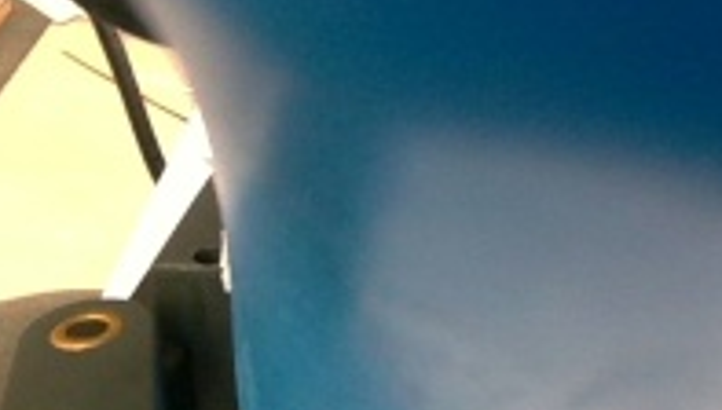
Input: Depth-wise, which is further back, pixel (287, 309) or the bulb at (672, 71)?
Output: Pixel (287, 309)
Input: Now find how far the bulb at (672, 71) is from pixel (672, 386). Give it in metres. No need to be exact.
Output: Approx. 0.03m
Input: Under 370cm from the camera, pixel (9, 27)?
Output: Yes
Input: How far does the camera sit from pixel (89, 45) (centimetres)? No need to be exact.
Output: Approx. 161cm
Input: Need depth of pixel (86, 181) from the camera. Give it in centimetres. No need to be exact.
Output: Approx. 134cm
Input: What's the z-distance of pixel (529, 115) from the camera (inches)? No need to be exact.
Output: Approx. 2in
